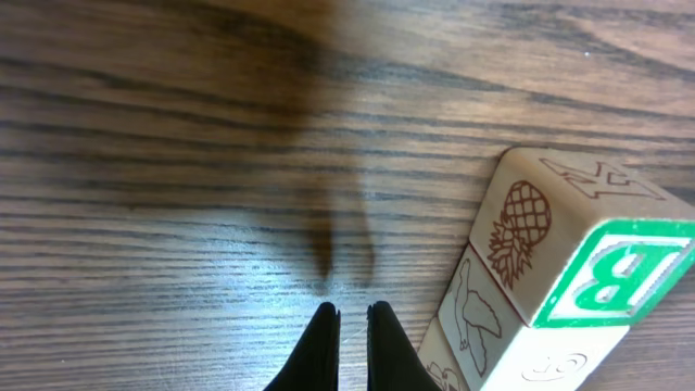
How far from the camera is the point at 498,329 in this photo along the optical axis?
0.273 ft

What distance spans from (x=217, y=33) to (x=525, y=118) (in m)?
0.068

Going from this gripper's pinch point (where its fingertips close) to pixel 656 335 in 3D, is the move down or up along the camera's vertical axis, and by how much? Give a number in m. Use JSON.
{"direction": "down", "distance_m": 0.026}

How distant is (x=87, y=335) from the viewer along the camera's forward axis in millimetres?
96

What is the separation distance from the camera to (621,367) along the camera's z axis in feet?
0.531

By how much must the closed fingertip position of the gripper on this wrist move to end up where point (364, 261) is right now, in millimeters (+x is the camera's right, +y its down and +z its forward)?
(5, -16, 3)

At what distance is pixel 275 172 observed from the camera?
79 mm

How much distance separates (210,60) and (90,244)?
52mm

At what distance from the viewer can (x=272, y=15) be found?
0.062m

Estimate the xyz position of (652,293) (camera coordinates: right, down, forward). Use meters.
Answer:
(0.065, 0.021, 0.075)

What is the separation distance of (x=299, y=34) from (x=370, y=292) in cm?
7.3

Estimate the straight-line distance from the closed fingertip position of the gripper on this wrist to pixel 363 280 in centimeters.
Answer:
1.3

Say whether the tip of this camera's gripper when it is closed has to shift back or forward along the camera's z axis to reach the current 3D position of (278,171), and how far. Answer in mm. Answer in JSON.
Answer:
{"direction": "back", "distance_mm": 17}

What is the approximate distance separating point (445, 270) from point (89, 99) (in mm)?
96

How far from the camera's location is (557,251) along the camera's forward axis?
0.067m

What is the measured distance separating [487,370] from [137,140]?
96 millimetres

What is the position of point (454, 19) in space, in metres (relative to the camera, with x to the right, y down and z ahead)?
(0.020, -0.034, 0.067)

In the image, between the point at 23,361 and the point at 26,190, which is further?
the point at 23,361

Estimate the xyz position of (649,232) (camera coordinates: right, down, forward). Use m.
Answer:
(0.055, 0.007, 0.064)

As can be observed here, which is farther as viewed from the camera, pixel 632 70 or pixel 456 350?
pixel 456 350

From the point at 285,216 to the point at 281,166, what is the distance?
0.014 m

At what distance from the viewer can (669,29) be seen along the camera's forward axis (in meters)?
0.075

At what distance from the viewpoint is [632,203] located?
0.217 feet

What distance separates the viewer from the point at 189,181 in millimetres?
76
